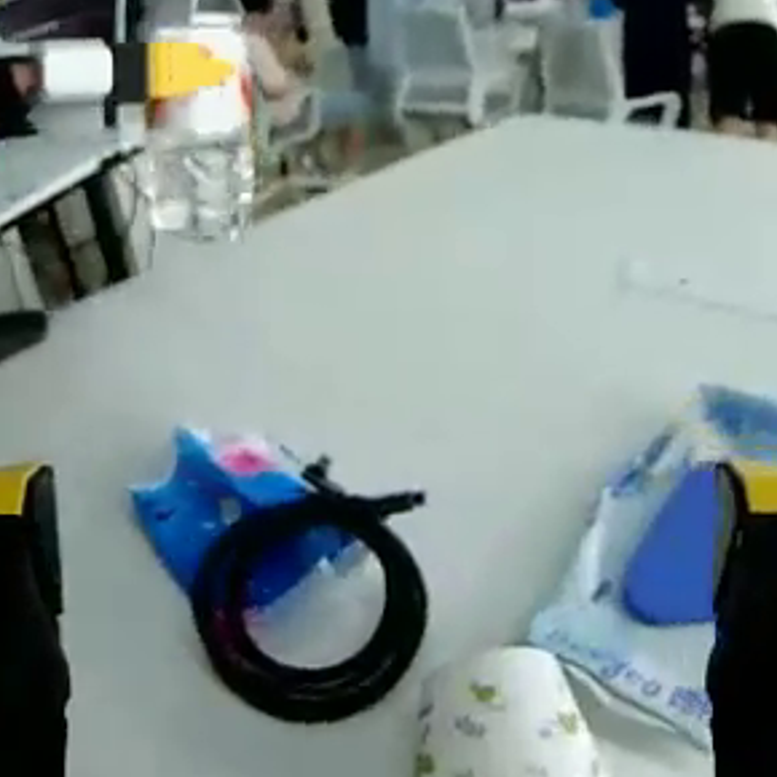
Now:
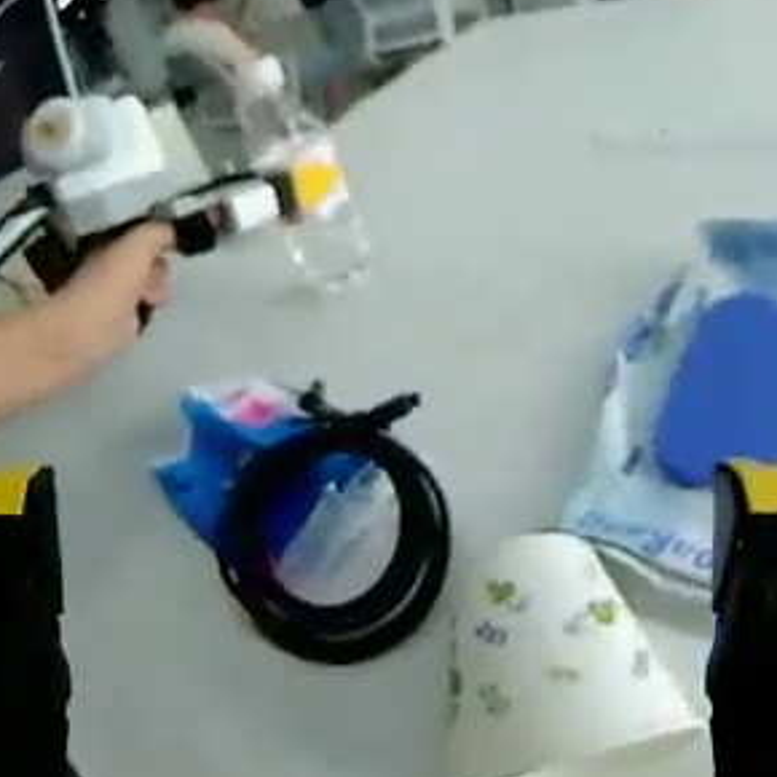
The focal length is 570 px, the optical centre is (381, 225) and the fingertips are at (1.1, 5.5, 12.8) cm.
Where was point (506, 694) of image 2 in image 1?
out of view
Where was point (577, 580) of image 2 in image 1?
[551, 692]
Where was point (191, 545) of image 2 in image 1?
[163, 580]
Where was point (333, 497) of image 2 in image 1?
[323, 570]
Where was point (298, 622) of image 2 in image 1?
[266, 679]
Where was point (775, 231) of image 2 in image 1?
[769, 409]
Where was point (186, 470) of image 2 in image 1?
[167, 501]
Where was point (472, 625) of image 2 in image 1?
[452, 717]
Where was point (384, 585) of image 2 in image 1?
[359, 659]
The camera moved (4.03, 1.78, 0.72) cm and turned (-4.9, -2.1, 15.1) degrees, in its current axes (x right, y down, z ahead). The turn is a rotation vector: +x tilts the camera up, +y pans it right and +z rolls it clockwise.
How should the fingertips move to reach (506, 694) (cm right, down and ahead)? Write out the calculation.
Same point in image 1: out of view, so can't triangulate
Depth by eye ~ 10.4 cm
Right of the camera ~ 3.1 cm
Down from the camera ~ 11.8 cm
From the fingertips = (right, down, depth) - fingertips = (3.1, 11.8, 10.4) - (1.1, 5.5, 12.8) = (2.0, 6.3, -2.4) cm
Between the fingers? no
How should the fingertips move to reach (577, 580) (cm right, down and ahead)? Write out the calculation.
Same point in image 1: (551, 692)
Lens distortion: too large to triangulate
Depth by eye ~ 13.6 cm
Right of the camera ~ 5.8 cm
Down from the camera ~ 10.4 cm
From the fingertips = (right, down, depth) - fingertips = (5.8, 10.4, 13.6) - (1.1, 5.5, 12.8) = (4.7, 4.9, 0.8) cm
Between the fingers? no
